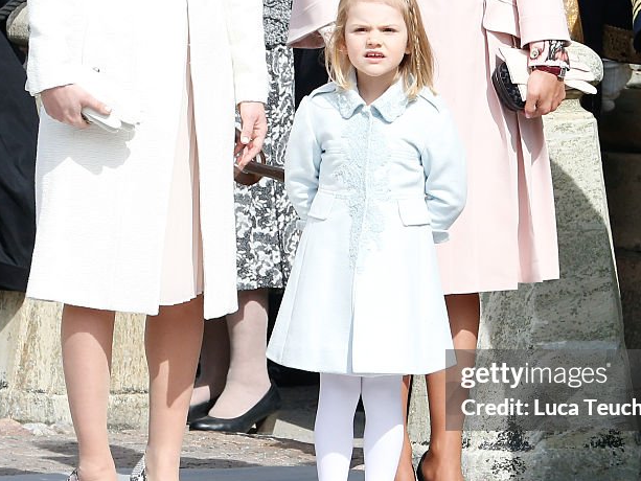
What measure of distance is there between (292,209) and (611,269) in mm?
1939

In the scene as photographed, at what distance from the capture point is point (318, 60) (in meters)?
12.9

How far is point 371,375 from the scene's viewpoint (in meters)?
8.33

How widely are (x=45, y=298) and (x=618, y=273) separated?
4529 mm

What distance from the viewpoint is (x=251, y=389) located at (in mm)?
12138

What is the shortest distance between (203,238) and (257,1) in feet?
2.18

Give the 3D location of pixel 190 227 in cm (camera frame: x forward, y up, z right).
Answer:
(846, 3, -29)

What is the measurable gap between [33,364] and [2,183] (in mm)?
599

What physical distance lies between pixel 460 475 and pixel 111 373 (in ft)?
11.1

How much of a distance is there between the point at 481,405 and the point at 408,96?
6.40 ft

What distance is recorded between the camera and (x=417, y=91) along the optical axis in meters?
8.50

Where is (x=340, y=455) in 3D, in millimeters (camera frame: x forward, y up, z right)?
(8434, -484, 45)

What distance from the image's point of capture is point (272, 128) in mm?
12090

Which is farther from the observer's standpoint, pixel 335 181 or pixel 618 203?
pixel 618 203

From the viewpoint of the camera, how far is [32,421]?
1206cm

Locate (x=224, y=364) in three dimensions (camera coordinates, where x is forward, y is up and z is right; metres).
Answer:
(12.44, -0.41, -0.32)

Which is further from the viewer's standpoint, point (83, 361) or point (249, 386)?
point (249, 386)

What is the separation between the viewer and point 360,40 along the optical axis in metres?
8.40

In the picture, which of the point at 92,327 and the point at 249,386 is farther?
the point at 249,386

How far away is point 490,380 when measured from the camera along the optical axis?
10.3 meters

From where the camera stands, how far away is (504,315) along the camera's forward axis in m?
10.4
